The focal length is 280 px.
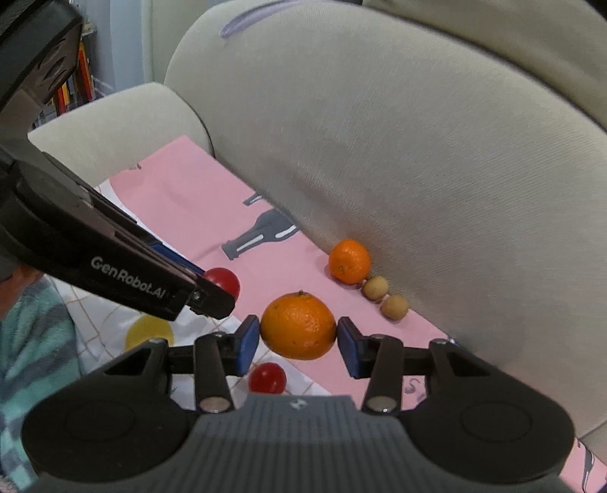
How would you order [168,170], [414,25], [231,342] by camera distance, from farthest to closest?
[168,170] → [414,25] → [231,342]

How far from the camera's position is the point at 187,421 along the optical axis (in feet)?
0.158

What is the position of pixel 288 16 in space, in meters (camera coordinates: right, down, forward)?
(-0.014, -0.321, 0.284)

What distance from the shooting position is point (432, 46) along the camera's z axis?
8.29 inches

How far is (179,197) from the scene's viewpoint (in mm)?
330

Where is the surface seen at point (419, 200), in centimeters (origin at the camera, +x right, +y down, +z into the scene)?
(11.5, -5.2, 25.2)

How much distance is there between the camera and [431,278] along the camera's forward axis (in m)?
0.265

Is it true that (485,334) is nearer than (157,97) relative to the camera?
Yes

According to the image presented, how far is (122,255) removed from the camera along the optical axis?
70 mm

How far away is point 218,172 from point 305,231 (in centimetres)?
14.6

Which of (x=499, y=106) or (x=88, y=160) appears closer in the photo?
(x=499, y=106)

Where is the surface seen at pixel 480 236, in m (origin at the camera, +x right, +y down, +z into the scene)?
(0.167, -0.017, 0.224)

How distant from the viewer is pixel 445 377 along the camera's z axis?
63 millimetres

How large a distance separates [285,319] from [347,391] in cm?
12.5

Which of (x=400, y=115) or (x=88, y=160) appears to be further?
(x=88, y=160)

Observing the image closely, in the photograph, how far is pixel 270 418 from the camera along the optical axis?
50mm

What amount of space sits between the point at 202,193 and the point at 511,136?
1.152 ft

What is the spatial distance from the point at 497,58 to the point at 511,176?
0.138 m

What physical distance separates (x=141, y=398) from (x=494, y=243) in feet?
0.902

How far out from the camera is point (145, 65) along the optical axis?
1.326 meters

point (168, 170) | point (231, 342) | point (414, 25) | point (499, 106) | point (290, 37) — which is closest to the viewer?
point (231, 342)

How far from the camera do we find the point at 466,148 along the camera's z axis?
21.3cm

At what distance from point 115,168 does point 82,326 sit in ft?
0.768
